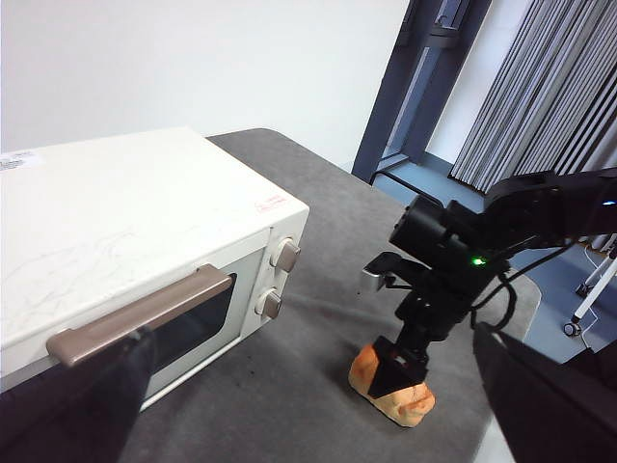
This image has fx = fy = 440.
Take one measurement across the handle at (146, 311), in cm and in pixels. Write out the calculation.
Physical size ≈ 13.5 cm
Opposite edges: (52, 355), (227, 274)
Size in pixels = √((227 − 52)² + (355 − 274)²) = 193 px
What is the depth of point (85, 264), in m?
0.31
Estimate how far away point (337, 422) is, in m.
0.51
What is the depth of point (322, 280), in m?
0.72
